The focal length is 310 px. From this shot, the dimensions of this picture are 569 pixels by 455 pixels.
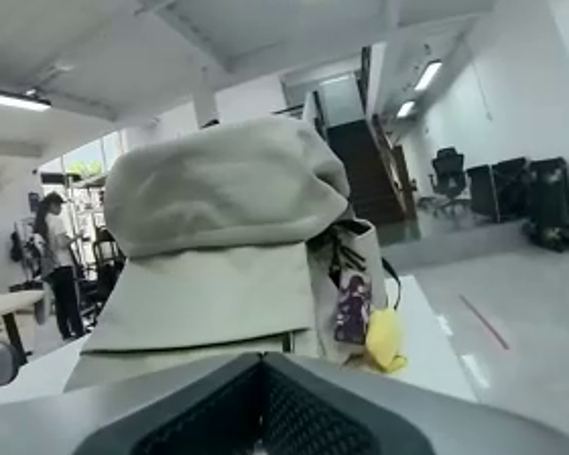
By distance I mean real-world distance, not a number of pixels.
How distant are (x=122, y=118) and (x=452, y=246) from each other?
14.592 ft

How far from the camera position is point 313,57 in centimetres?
316.9

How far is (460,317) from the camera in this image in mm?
1941

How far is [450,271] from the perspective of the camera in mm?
2879

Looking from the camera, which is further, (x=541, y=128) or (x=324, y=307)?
(x=541, y=128)

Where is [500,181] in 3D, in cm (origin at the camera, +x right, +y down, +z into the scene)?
(236.3, -46.2, 293.6)

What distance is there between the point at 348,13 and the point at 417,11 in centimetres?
78.8

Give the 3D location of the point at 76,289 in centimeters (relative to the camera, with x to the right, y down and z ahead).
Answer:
(-205.0, 64.7, 262.8)

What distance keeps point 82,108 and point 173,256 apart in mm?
3975

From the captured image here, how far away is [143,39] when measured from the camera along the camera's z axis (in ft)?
7.830

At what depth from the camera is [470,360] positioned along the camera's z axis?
146.4cm

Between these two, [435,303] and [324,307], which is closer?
[324,307]

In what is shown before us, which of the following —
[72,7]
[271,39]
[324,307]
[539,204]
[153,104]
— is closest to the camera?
[324,307]

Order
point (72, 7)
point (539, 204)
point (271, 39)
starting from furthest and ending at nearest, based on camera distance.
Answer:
point (271, 39), point (539, 204), point (72, 7)

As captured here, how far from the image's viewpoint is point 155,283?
1.042 feet

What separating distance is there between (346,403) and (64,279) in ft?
10.895

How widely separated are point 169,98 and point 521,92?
407.9 centimetres

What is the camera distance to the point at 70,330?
2619 mm

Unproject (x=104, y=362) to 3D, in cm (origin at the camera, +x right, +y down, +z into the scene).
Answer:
(-17.9, 14.0, 26.7)

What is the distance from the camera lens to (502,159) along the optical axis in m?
3.257

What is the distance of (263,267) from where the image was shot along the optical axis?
296 mm

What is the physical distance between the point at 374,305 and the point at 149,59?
3.385m
